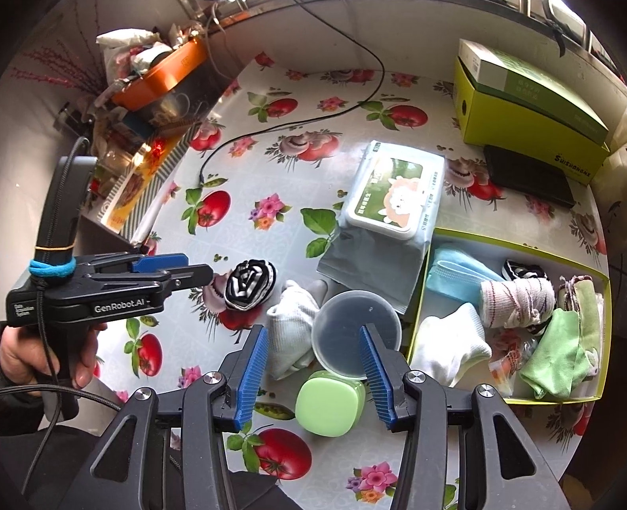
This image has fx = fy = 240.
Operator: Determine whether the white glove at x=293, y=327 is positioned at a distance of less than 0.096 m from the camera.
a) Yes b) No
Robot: b
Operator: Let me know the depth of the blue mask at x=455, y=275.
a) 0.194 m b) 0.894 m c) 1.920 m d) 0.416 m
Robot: a
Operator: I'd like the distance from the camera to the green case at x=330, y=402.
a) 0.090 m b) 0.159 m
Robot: b
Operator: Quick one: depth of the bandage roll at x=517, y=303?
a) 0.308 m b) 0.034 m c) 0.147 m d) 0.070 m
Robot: c
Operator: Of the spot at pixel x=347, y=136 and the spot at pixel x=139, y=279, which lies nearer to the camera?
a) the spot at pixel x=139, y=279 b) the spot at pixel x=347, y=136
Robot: a
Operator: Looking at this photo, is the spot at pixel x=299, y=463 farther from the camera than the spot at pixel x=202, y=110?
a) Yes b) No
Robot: b
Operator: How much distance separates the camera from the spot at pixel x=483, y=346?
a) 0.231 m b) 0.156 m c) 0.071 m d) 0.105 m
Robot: b
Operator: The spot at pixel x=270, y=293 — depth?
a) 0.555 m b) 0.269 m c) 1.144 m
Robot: b
